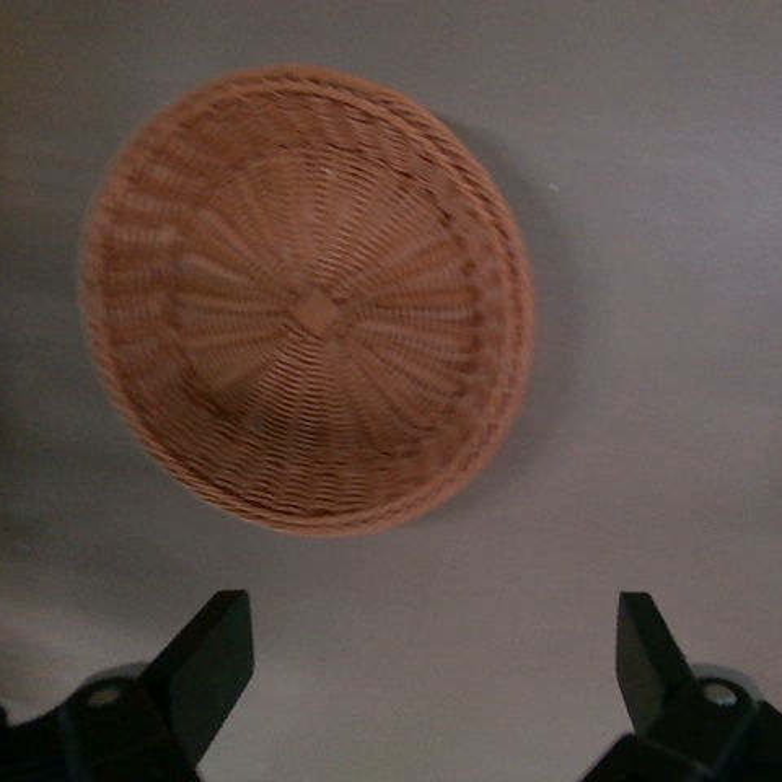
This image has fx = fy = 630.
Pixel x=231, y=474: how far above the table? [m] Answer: Roughly 0.039 meters.
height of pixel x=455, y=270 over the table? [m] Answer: Roughly 0.017 meters.
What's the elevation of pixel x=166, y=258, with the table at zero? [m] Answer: Roughly 0.015 meters.
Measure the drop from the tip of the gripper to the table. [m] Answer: Roughly 0.293 meters.
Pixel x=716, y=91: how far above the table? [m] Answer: Roughly 0.000 meters.
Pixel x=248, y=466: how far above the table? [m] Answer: Roughly 0.030 meters.
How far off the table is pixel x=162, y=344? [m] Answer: Roughly 0.020 meters.
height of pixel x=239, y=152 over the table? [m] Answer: Roughly 0.021 meters.
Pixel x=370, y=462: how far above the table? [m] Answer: Roughly 0.017 meters.
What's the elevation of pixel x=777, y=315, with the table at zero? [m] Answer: Roughly 0.000 meters.
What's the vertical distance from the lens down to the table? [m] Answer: Roughly 0.436 meters.
